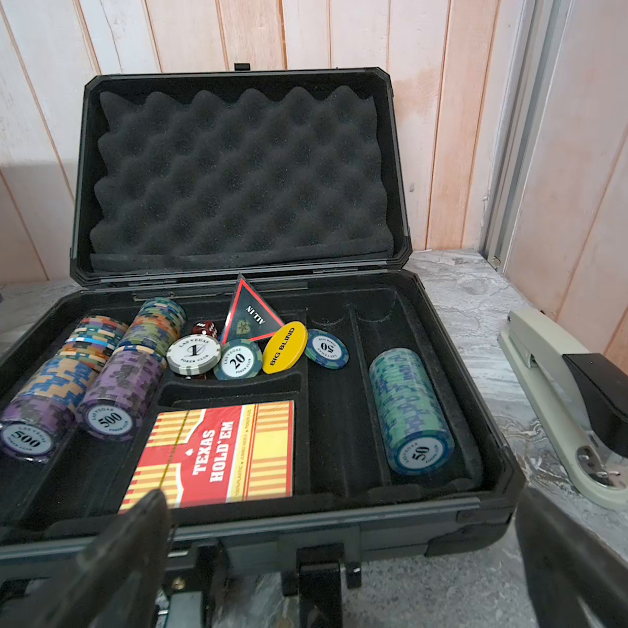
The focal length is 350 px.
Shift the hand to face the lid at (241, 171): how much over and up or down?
Left by 117 mm, then up by 43 mm.

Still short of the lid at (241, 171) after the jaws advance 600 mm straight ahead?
Nope.

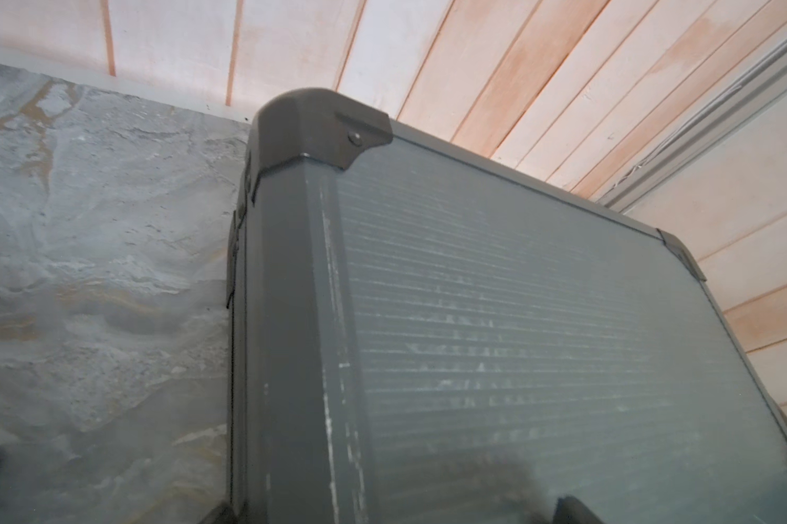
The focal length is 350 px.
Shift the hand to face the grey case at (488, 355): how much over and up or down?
Right by 28 mm, then up by 28 mm.

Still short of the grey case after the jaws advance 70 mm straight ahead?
Nope.

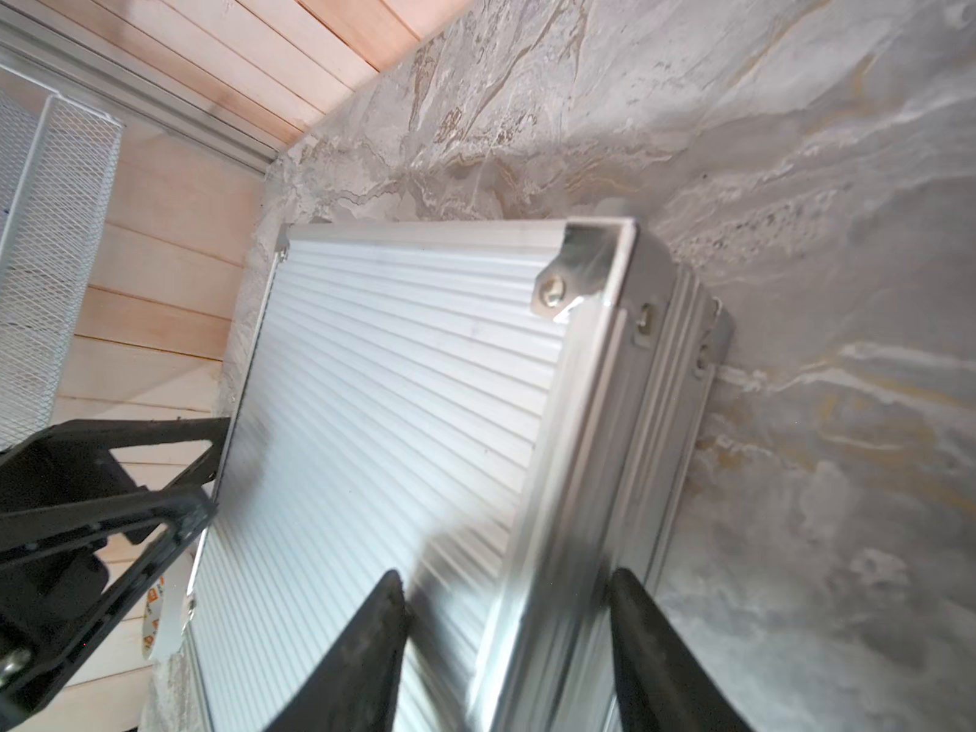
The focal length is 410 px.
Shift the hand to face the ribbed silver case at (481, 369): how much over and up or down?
Left by 7 mm, then up by 44 mm.

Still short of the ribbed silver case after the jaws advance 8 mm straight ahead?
Yep.

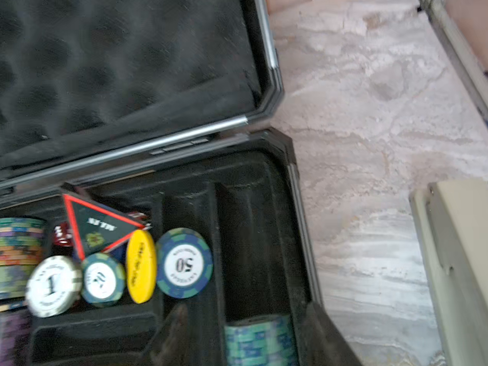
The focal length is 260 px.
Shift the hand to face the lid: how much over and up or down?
Left by 130 mm, then up by 77 mm.

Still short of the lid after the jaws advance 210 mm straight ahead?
Nope.

